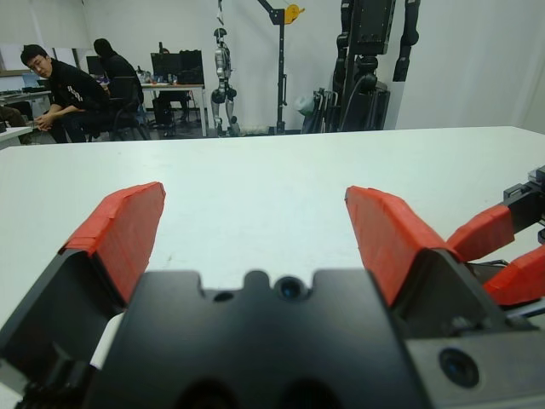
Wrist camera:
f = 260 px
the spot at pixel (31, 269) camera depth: 21.9 centimetres.
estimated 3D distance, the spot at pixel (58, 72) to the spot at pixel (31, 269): 205.7 centimetres.
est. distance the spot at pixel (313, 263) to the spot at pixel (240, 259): 6.7 centimetres.
